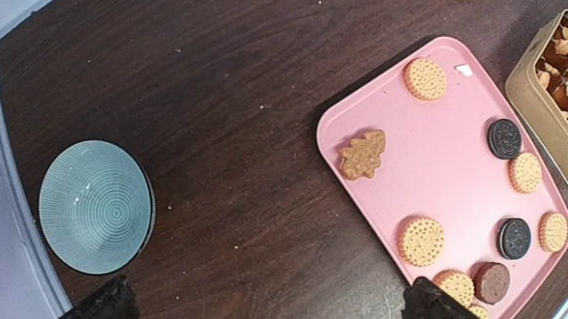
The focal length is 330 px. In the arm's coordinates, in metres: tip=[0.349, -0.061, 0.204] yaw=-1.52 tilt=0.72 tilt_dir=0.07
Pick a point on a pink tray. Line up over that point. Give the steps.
Pink tray: pixel (439, 172)
Spot straight below the gripper: (274, 254)
Offset right in the image ≈ 0.168 m
Offset up in the image ≈ 0.072 m
Image right, in the arm's axes = (cos(yaw), sin(yaw)) = (cos(-1.52), sin(-1.52)) = (0.051, -0.999)
Image up, in the arm's axes = (-sin(yaw), cos(yaw)) = (0.999, 0.051)
Move = offset right × image right + offset up × image up = 0.168 × (0.051, -0.999) + 0.072 × (0.999, 0.051) = (0.080, -0.164) m
New position = tip + move = (0.349, -0.061) + (0.080, -0.164) = (0.429, -0.225) m
Distance to move = √(0.080² + (-0.164)²) = 0.182 m
Lined up before the move (within 0.02 m)? 0.182 ≥ 0.02, so no
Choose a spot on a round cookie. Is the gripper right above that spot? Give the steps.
Round cookie: pixel (425, 77)
Spot straight below the gripper: (274, 254)
Offset right in the image ≈ 0.159 m
Offset up in the image ≈ 0.170 m
Image right, in the arm's axes = (cos(yaw), sin(yaw)) = (cos(-1.52), sin(-1.52)) = (0.051, -0.999)
Image up, in the arm's axes = (-sin(yaw), cos(yaw)) = (0.999, 0.051)
Move = offset right × image right + offset up × image up = 0.159 × (0.051, -0.999) + 0.170 × (0.999, 0.051) = (0.178, -0.150) m
New position = tip + move = (0.349, -0.061) + (0.178, -0.150) = (0.527, -0.211) m
Distance to move = √(0.178² + (-0.150)²) = 0.233 m
Lined up (within 0.02 m)? 0.233 ≥ 0.02, so no
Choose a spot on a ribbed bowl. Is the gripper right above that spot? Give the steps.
Ribbed bowl: pixel (96, 196)
Spot straight below the gripper: (274, 254)
Offset right in the image ≈ -0.162 m
Offset up in the image ≈ 0.043 m
Image right, in the arm's axes = (cos(yaw), sin(yaw)) = (cos(-1.52), sin(-1.52)) = (0.051, -0.999)
Image up, in the arm's axes = (-sin(yaw), cos(yaw)) = (0.999, 0.051)
Move = offset right × image right + offset up × image up = -0.162 × (0.051, -0.999) + 0.043 × (0.999, 0.051) = (0.035, 0.164) m
New position = tip + move = (0.349, -0.061) + (0.035, 0.164) = (0.384, 0.103) m
Distance to move = √(0.035² + 0.164²) = 0.168 m
Lined up (within 0.02 m)? 0.168 ≥ 0.02, so no
